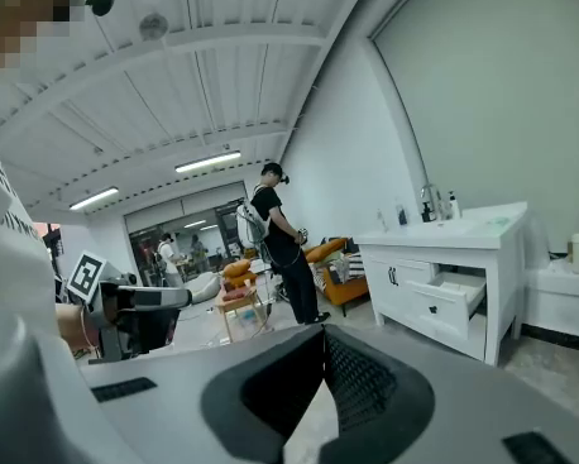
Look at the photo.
### Judge whether the white vanity @ (397,282) lies more than 2 m away from the camera. Answer yes or no.
No

### Find the distance between the surface at (374,299) and the camera. In m, please.
It's 1.37 m away.

### distance the surface at (278,134) and the white vanity @ (397,282)
In m, please.
They're about 3.35 m apart.

### So how far away from us is the surface at (224,334) in this picture? In m, please.
Roughly 2.22 m.

### Is the surface at (477,354) more remote from the camera than the surface at (188,220)? Answer yes or no.
No

### Where along the depth axis is the surface at (474,247), counting from the camera? In m, please.
It's 0.49 m away.

